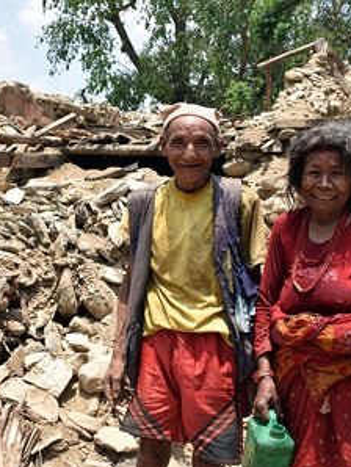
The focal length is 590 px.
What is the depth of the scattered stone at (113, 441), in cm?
386.5
